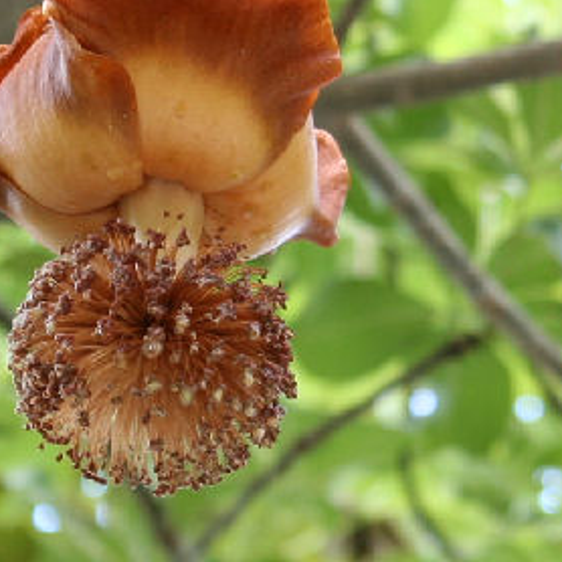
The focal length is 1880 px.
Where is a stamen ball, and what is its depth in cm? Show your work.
Position in the image: (152, 360)
Opposite edges: (15, 320), (294, 397)
Span in the image = √((294 − 15)² + (397 − 320)²) = 289 px
Real span ≈ 6.5 cm
Depth = focal length × real span ÷ span in the image = 1880 × 6.5 ÷ 289 = 42.3 cm
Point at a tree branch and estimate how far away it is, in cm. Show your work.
Position in the image: (328, 433)
Opposite edges: (195, 544), (474, 334)
Span in the image = √((474 − 195)² + (544 − 334)²) = 349 px
Real span ≈ 12.8 cm
Depth = focal length × real span ÷ span in the image = 1880 × 12.8 ÷ 349 = 69.0 cm
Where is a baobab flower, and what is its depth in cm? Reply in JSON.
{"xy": [156, 193], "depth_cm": 42.1}
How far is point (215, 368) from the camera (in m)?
0.421
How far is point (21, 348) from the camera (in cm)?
42.3
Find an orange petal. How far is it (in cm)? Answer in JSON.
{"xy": [205, 45], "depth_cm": 40.0}
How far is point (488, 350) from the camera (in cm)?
69.8
